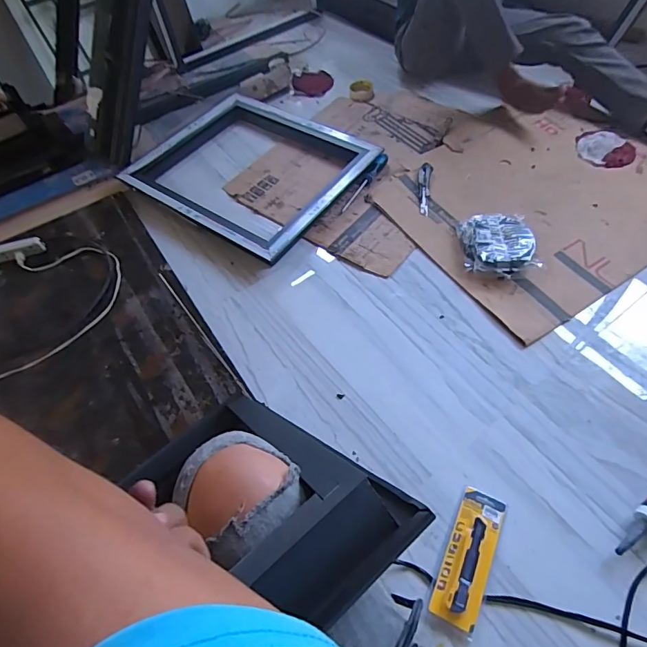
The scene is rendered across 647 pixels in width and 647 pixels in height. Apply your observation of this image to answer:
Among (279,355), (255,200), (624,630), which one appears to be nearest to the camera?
(624,630)

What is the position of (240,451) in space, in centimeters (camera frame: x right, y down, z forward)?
(-7.1, 11.0, 38.1)

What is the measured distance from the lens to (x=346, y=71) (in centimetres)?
158.0

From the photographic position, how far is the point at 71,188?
1286 mm

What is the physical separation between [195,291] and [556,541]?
0.885 m

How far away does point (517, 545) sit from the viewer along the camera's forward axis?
2.422 ft

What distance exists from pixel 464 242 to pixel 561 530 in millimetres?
651

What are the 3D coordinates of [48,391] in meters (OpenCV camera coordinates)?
(-0.578, 0.144, 0.934)

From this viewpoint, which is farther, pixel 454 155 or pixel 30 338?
pixel 454 155

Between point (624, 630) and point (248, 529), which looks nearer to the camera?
point (248, 529)

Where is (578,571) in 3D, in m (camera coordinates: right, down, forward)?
(0.413, 0.400, 0.717)

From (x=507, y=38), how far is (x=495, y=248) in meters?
0.673

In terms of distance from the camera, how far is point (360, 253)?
3.650 feet

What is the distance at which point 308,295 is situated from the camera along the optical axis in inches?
41.51

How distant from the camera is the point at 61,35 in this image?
1677 mm

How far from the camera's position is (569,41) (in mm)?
1313

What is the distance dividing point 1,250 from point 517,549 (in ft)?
4.332

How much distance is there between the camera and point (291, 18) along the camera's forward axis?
6.054ft

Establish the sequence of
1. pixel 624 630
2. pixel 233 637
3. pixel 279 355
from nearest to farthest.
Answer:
1. pixel 233 637
2. pixel 624 630
3. pixel 279 355

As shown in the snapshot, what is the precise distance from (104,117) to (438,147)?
0.973 metres

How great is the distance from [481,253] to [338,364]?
425 mm

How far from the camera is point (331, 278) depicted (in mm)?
1066

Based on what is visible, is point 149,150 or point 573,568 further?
point 149,150
